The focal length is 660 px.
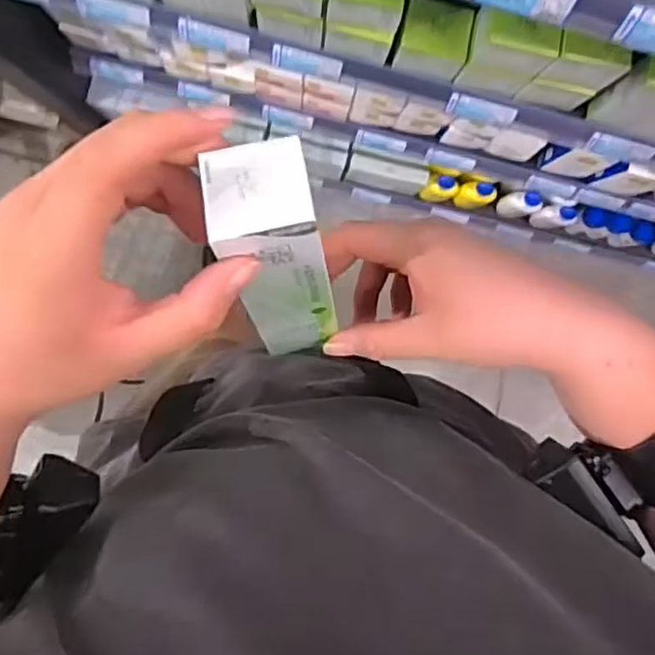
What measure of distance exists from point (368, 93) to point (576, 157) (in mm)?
313

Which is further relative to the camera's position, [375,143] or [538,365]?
[375,143]

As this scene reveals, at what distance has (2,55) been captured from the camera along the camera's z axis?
2.873ft

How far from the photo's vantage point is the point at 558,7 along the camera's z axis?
1.465 feet

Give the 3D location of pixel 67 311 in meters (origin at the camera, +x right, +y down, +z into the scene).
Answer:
(-0.090, -0.009, 0.246)

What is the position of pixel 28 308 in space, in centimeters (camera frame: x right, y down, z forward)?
(-10.3, -1.0, 24.4)

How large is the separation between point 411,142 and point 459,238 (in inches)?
28.59

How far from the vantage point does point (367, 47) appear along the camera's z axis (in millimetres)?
666

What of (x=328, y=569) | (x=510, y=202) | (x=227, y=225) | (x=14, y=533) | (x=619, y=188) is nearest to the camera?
(x=227, y=225)

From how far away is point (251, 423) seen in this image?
38.9 cm

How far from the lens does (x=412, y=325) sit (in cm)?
35.7

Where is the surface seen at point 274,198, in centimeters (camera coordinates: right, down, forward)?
(-1.9, -5.2, 25.3)

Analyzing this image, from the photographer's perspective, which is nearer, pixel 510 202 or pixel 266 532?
pixel 266 532

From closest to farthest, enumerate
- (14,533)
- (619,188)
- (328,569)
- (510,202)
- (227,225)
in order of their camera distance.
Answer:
(227,225)
(328,569)
(14,533)
(619,188)
(510,202)

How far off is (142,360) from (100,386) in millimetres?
21

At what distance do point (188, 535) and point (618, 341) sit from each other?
225 mm

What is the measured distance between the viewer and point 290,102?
959 millimetres

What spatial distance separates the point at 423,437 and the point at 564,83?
0.457 meters

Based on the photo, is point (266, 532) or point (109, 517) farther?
point (109, 517)

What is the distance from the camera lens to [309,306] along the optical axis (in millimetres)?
331

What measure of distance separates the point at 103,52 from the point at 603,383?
2.992ft

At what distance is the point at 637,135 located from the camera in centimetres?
72.6

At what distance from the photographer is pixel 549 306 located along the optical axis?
33.4 centimetres
